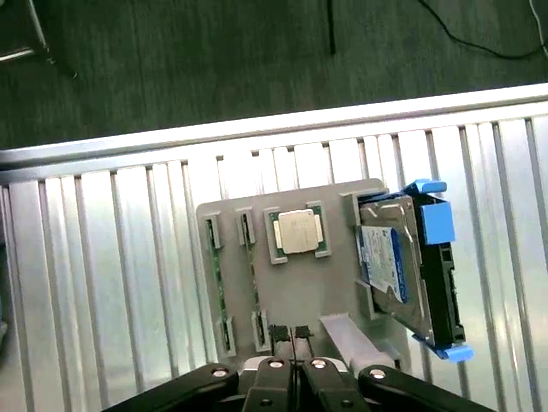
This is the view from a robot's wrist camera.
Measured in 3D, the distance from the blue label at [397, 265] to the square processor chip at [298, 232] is 119 millimetres.
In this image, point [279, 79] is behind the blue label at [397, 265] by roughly 988 millimetres.
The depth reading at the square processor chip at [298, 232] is 355 millimetres.
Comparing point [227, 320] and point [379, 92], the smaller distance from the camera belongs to point [227, 320].
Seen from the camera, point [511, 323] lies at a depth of 382 millimetres.
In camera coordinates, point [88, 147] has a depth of 372 millimetres.
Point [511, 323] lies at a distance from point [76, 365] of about 490 millimetres.
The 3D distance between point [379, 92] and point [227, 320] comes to 1154 millimetres.
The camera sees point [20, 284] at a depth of 366 millimetres.
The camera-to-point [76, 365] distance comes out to 365 millimetres.
